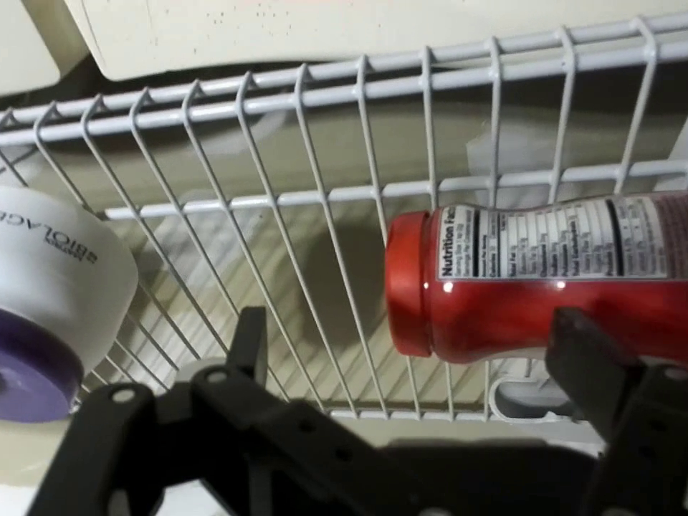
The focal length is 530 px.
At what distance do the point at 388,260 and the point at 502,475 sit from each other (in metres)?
0.130

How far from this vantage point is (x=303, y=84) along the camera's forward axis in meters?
0.214

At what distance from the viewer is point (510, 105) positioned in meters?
0.672

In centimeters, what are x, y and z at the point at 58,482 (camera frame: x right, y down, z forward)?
(-4.6, 3.6, 8.1)

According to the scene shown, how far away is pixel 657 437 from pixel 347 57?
375 mm

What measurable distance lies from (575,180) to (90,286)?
22.6cm

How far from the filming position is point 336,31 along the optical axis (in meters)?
0.399

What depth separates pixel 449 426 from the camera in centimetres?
43.6

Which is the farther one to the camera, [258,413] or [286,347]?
[286,347]

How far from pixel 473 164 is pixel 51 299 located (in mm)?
514

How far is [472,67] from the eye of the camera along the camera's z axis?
0.217m

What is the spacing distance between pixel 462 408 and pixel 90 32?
446 mm

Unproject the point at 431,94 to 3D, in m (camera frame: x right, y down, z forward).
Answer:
(0.033, -0.062, 0.202)

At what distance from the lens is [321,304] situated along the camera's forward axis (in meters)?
0.557

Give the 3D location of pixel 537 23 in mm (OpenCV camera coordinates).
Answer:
(121, -148, 342)

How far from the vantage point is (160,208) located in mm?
262

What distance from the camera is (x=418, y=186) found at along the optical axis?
238mm

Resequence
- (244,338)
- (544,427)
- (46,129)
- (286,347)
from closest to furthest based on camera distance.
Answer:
(244,338) < (46,129) < (544,427) < (286,347)

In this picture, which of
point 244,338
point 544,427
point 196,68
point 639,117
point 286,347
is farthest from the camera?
point 286,347

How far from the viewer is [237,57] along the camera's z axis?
444 mm

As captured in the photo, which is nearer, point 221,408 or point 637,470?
point 637,470

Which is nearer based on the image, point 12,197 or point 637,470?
point 637,470

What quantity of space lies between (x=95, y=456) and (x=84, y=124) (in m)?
0.185
